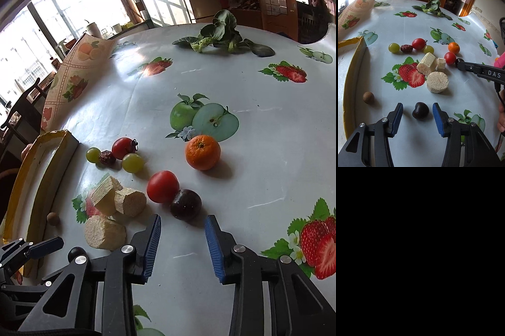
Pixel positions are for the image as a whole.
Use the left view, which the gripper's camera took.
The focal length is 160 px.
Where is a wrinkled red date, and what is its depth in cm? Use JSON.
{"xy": [107, 158], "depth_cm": 19.7}
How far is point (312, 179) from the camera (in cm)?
11.9
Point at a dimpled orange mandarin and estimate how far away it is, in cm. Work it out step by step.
Position in the image: (203, 152)
Edge pixels: (190, 140), (215, 165)
Apparent size = √((215 − 190)² + (165 − 140)²) = 35 px
True size ≈ 3.4 cm
Distance = focal length × true size ÷ apparent size = 160 × 3.4 ÷ 35 = 15.5 cm
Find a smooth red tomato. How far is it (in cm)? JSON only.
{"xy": [163, 190], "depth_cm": 14.4}
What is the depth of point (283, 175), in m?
0.132
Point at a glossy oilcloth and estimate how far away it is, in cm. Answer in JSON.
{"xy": [268, 168], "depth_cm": 14.1}
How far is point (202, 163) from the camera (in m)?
0.148
